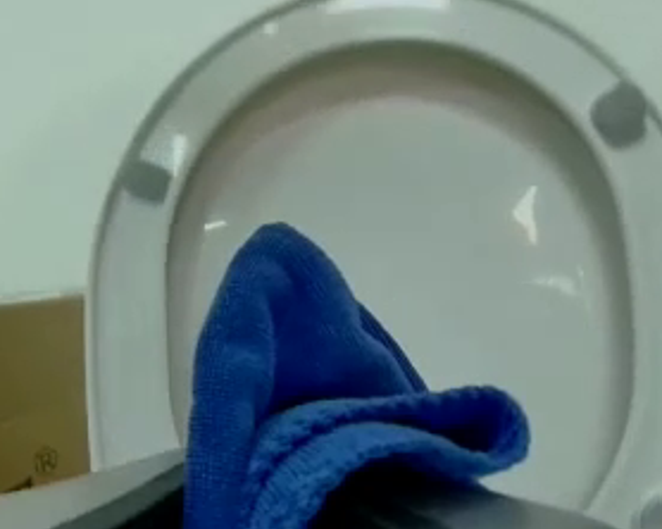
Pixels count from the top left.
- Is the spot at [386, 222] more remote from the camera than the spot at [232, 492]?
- yes
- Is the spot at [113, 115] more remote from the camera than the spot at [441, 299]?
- yes
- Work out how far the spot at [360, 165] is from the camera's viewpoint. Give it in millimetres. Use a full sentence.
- Relative to the camera, the spot at [360, 165] sits at a depth of 194 mm.
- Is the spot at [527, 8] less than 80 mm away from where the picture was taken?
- no
